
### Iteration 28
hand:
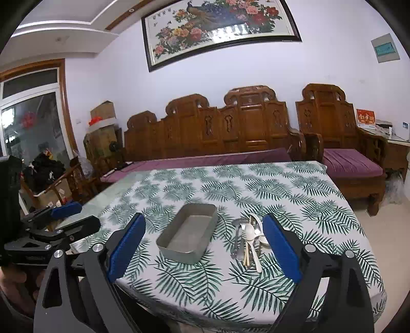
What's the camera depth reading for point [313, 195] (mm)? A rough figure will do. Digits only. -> 493

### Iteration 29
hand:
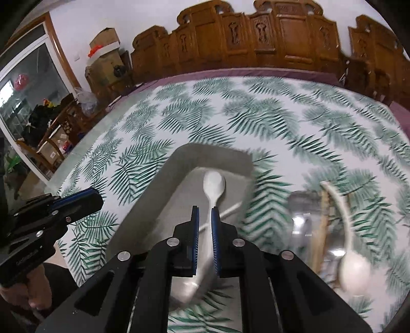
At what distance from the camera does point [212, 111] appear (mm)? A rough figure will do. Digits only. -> 392
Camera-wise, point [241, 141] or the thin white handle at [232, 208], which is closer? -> thin white handle at [232, 208]
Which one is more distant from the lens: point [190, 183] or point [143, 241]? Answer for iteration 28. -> point [190, 183]
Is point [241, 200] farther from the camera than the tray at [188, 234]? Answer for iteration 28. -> Yes

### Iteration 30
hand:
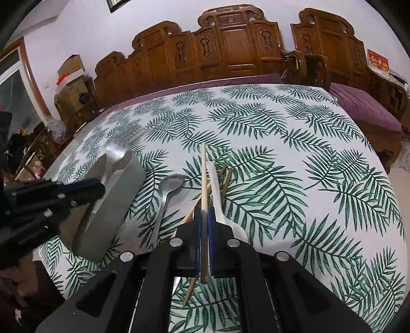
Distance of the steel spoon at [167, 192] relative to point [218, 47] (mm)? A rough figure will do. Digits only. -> 1229

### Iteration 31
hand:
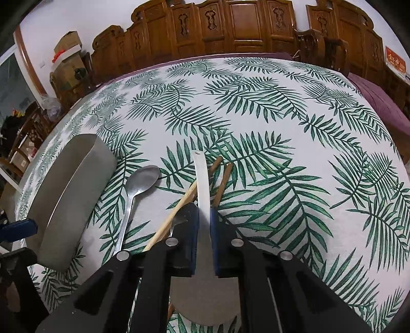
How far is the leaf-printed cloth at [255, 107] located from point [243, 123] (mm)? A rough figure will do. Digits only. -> 47
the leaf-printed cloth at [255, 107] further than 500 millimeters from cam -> No
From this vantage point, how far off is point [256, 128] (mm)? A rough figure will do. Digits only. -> 195
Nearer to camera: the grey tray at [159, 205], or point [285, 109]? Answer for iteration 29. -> grey tray at [159, 205]

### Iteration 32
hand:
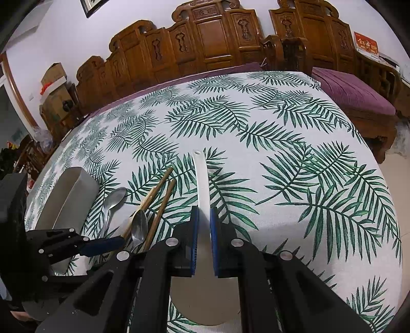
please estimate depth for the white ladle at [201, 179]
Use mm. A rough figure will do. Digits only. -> 135
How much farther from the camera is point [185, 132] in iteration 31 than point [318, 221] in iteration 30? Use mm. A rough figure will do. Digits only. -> 62
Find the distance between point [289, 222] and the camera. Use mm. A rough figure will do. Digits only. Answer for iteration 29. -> 172
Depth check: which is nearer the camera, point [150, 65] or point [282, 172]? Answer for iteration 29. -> point [282, 172]
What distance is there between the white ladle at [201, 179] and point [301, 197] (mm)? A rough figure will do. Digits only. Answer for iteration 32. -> 114
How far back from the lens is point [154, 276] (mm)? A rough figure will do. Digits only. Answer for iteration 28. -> 330
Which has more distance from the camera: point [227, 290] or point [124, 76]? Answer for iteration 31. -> point [124, 76]
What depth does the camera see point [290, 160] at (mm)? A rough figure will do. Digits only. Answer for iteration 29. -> 231
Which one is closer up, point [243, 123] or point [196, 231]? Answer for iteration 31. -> point [196, 231]
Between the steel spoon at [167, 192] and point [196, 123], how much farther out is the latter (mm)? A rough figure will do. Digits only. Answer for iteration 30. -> 138
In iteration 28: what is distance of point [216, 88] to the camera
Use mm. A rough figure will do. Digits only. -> 1478
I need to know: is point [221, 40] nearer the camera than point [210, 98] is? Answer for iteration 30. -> No
